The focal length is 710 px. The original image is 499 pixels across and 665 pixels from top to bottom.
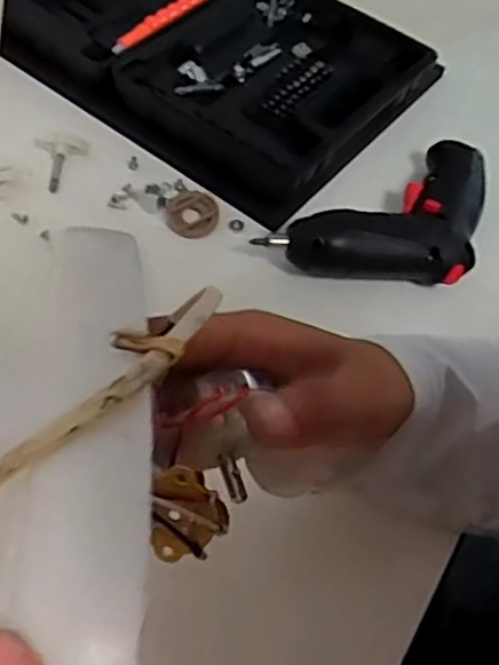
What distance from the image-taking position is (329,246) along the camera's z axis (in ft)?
1.470

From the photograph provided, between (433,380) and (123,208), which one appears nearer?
(433,380)

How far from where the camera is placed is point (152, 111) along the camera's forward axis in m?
0.502

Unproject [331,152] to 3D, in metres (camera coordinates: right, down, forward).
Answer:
(0.056, -0.124, 0.492)

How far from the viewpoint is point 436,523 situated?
385mm

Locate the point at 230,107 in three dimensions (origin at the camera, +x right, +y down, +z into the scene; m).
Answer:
(-0.014, -0.163, 0.509)

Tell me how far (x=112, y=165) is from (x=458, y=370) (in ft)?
1.006

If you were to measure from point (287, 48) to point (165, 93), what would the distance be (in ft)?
0.423

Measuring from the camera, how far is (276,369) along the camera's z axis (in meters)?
0.247

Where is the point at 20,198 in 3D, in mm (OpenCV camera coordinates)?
(-156, -91, 471)

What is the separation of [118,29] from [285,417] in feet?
1.517

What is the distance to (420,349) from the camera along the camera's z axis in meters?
0.299

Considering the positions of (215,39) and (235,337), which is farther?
(215,39)

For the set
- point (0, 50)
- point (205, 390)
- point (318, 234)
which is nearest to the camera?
point (205, 390)

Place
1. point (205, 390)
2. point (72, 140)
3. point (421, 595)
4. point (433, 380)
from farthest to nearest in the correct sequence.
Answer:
point (72, 140)
point (421, 595)
point (433, 380)
point (205, 390)

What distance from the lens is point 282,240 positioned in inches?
17.77

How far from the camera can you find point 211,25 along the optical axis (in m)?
0.561

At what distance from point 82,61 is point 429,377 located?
0.371 m

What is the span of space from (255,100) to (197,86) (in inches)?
1.90

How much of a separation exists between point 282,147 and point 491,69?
267 millimetres

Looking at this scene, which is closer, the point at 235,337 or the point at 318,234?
the point at 235,337

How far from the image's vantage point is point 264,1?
1.947 feet

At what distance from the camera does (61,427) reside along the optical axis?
143 mm
